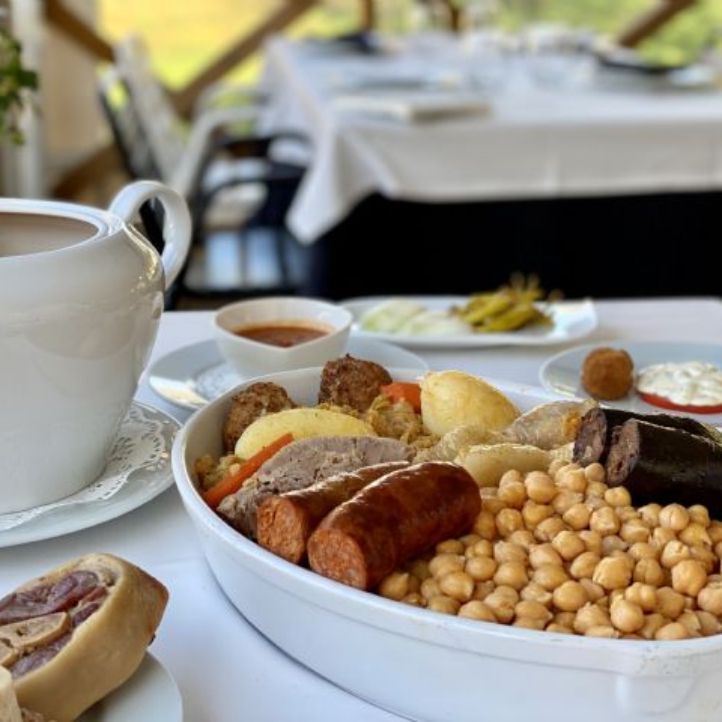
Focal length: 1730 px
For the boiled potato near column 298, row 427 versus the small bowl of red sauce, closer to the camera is the boiled potato.
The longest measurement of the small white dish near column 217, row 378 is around 19 centimetres.
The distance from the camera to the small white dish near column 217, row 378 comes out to 119 centimetres.
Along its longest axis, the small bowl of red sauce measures 9 centimetres.
